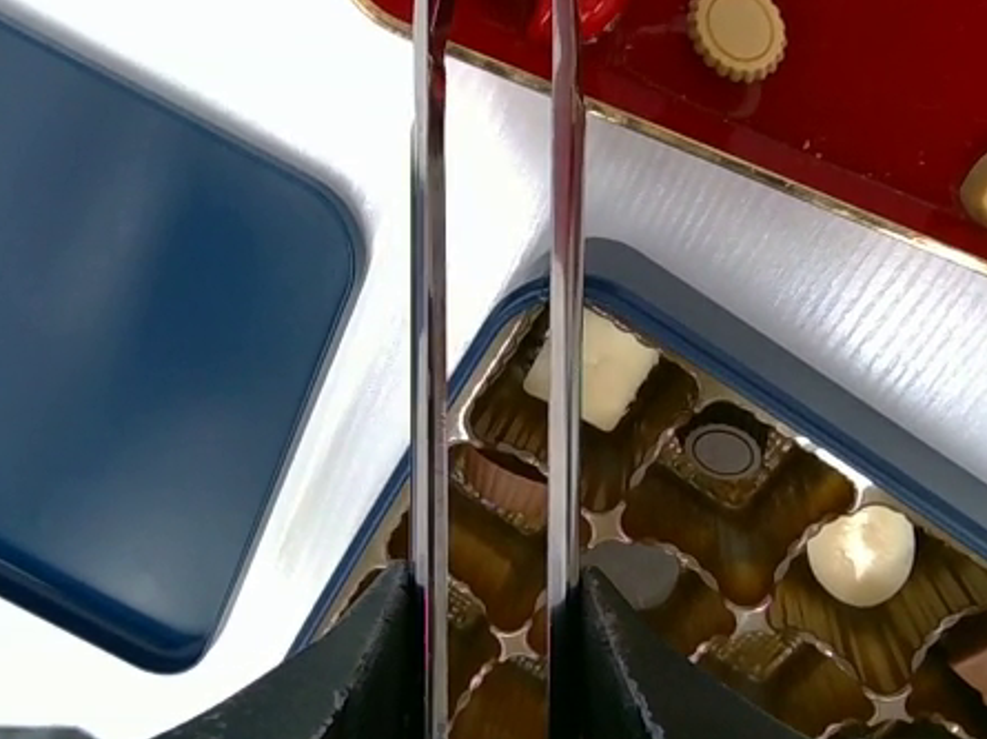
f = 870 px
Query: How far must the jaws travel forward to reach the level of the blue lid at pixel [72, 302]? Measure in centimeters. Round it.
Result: Approx. 13 centimeters.
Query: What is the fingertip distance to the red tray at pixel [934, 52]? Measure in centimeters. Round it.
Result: Distance is 16 centimeters.
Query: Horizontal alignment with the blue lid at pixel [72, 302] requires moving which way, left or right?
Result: Hmm, left.
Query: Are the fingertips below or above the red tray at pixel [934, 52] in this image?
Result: The fingertips appear below the red tray at pixel [934, 52] in the image.
